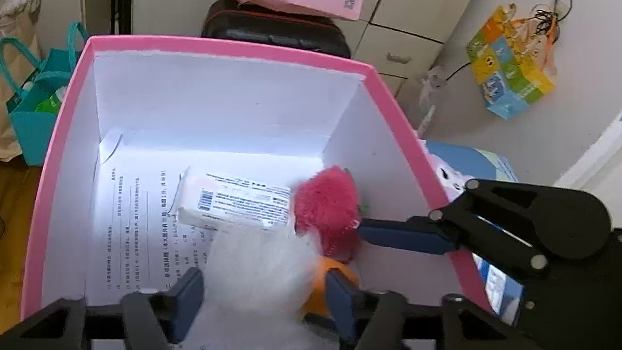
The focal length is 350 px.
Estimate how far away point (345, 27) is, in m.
0.956
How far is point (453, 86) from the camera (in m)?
1.044
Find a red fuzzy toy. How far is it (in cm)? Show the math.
Location: (325, 204)
Edge pixels: (294, 213), (358, 213)
Apparent span = 358 - 294 = 64 px
Physical span ~ 4.6 cm
Depth = focal length * physical span / apparent span = 350 * 4.6 / 64 = 25.2 cm
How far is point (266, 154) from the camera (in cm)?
30.3
